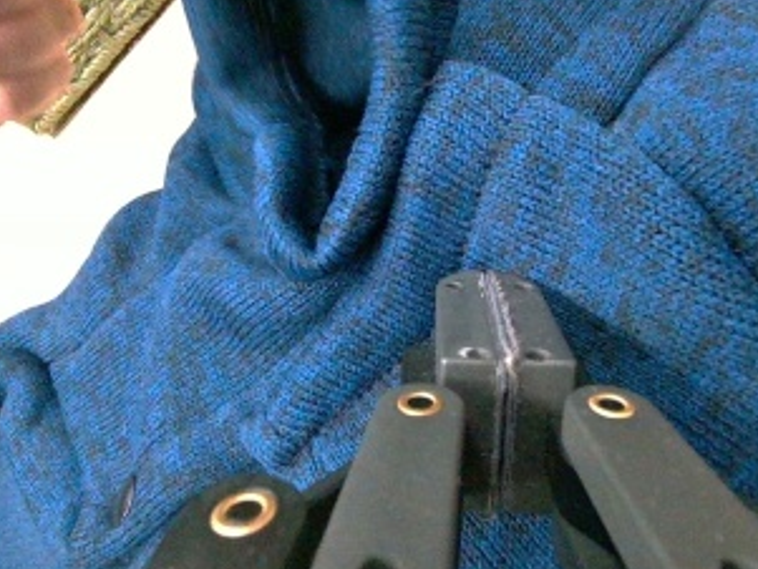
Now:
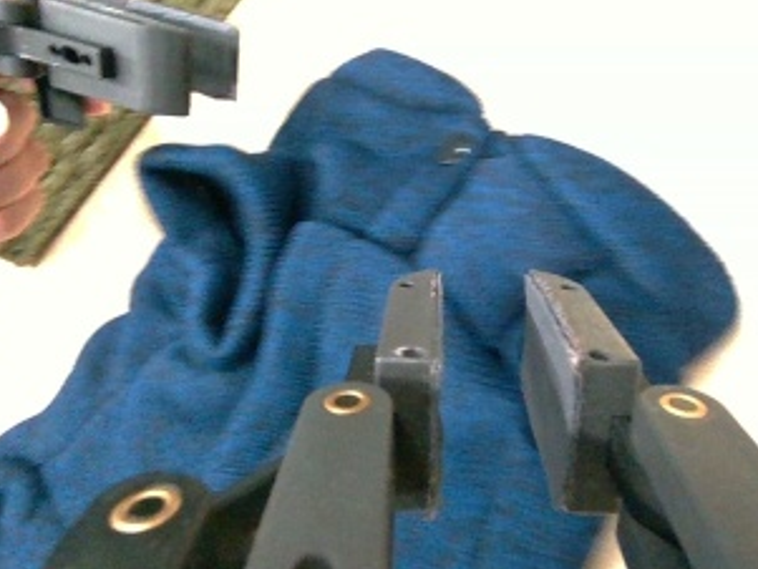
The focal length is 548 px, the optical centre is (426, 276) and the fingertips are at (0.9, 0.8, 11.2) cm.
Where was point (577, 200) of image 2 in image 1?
out of view
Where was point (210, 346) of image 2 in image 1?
[295, 249]
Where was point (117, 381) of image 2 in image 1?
[147, 270]
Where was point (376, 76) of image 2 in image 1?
out of view
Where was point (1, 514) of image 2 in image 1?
out of view
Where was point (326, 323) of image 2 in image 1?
[481, 221]
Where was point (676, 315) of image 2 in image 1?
out of view
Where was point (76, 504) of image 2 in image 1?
[89, 420]
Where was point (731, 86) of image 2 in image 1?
out of view
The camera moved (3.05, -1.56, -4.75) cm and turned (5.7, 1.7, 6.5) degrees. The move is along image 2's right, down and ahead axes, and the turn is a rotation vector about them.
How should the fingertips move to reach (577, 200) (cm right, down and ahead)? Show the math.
Match in image 1: out of view, so can't triangulate
Depth by eye ≈ 12.9 cm
Right of the camera = (x - centre x) · depth / focal length = (577 - 426) · 12.9 / 548 = 3.6 cm
Down from the camera = (y - centre y) · depth / focal length = (200 - 276) · 12.9 / 548 = -1.8 cm
Offset = (right, down, depth) - fingertips = (3.6, -1.8, 12.9) - (0.9, 0.8, 11.2) = (2.7, -2.6, 1.7) cm
Is that point where the fingertips would close? no
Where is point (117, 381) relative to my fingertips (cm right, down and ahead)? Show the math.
Match in image 1: (147, 270)
Lens distortion: small
With the camera's turn undone = (147, 270) rotated by (-5.7, -1.7, -6.5) degrees = (129, 358)
Parallax in y = 358 - 381 = -23 px
Pixels from centre = 358 - 276 = 82 px
Depth = (focal length · move down - pixels from centre · move ahead) / parallax = (548 · (-1.56) - 82 · (-4.75)) / (-23) = (-854.88 - (-389.5)) / (-23) = -465.38 / (-23) = 20.2 cm
Right of the camera = (x - centre x) · depth / focal length = (117 - 426) · 20.2 / 548 = -11.4 cm
Down from the camera = (y - centre y) · depth / focal length = (381 - 276) · 20.2 / 548 = 3.9 cm
Offset = (right, down, depth) - fingertips = (-11.4, 3.9, 20.2) - (0.9, 0.8, 11.2) = (-12.3, 3.1, 9.0) cm
Is that point where the fingertips would close? no
